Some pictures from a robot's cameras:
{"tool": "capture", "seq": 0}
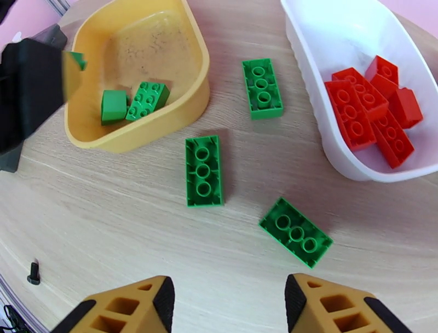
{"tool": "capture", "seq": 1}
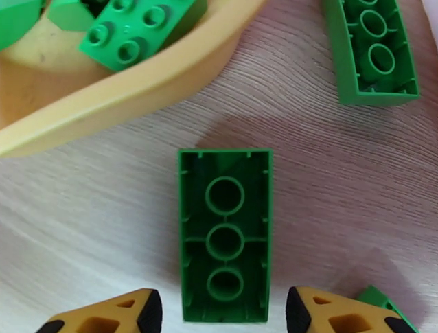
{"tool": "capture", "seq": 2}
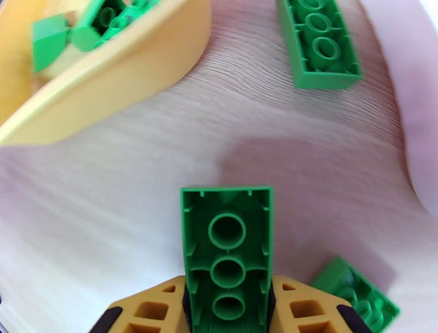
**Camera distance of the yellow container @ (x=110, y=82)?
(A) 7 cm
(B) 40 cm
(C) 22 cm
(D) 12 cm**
(A) 7 cm

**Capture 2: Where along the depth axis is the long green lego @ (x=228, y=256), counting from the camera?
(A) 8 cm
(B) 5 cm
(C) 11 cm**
(A) 8 cm

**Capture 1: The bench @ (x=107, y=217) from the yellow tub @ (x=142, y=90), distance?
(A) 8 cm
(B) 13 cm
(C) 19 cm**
(A) 8 cm

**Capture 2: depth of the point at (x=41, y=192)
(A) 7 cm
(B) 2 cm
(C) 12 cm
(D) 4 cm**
(C) 12 cm

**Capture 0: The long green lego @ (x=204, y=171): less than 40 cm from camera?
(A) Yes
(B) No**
(A) Yes

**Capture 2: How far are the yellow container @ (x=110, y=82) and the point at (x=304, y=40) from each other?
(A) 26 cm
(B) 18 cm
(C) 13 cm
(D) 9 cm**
(D) 9 cm

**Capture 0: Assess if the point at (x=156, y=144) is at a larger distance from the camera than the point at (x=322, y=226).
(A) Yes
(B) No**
(A) Yes

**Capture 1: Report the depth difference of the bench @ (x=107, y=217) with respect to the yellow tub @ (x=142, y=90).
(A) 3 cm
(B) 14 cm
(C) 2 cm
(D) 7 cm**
(D) 7 cm

